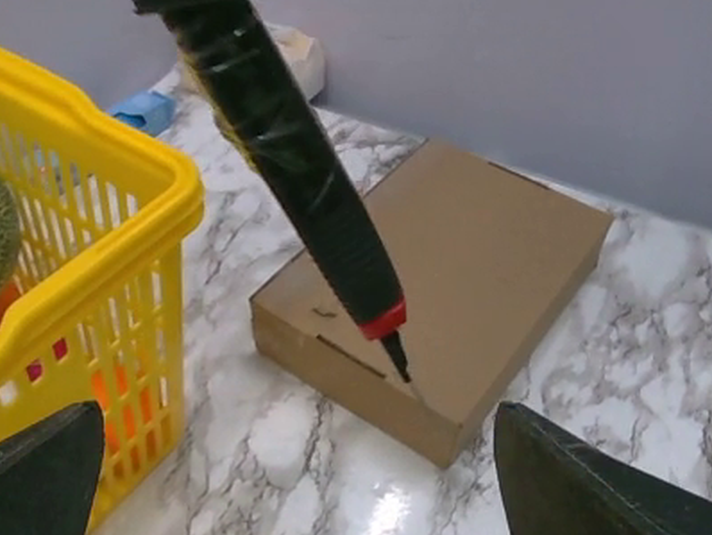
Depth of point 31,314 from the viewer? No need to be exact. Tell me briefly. Close to 28 cm.
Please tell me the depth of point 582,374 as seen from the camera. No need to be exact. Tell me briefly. 57 cm from the camera.
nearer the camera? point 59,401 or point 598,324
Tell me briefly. That would be point 59,401.
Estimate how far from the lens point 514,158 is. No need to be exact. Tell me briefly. Maybe 81 cm.
